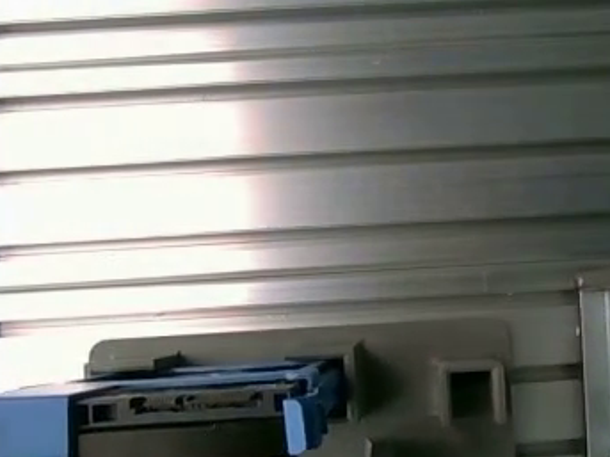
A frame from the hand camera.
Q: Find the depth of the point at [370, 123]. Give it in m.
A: Seen from the camera, the point at [370, 123] lies at a depth of 0.375 m.
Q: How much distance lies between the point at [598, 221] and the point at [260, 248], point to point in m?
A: The point at [598, 221] and the point at [260, 248] are 0.178 m apart.
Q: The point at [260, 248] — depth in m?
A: Seen from the camera, the point at [260, 248] lies at a depth of 0.376 m.
